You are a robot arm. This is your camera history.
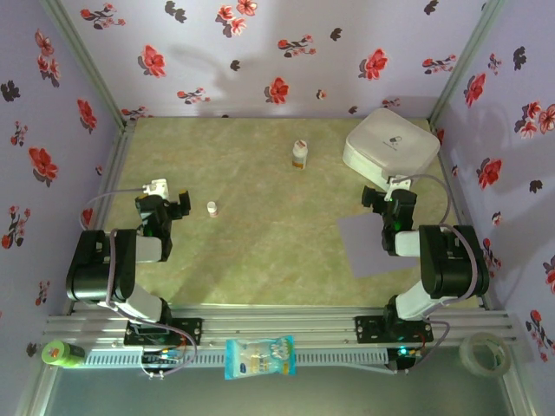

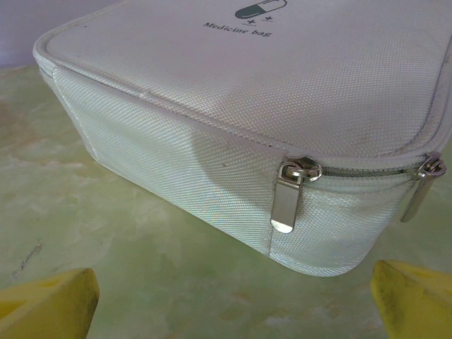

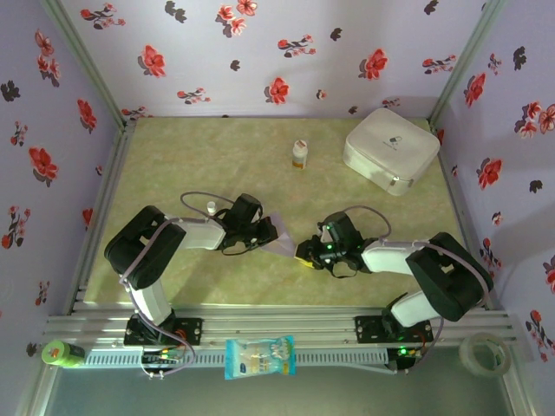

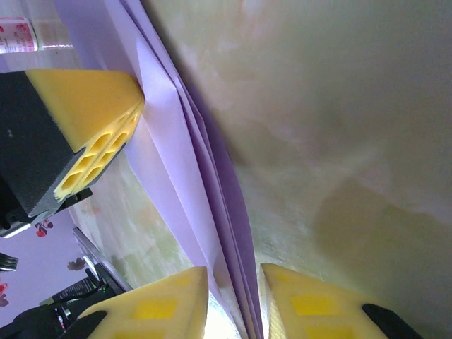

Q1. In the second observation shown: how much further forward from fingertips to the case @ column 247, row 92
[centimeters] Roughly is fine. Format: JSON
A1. {"answer_cm": 7}

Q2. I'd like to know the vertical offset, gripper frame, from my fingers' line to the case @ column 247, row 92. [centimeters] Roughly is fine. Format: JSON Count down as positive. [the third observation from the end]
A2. {"down_cm": -5}

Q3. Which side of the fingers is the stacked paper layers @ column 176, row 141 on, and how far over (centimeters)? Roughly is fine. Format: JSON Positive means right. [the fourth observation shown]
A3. {"right_cm": -2}

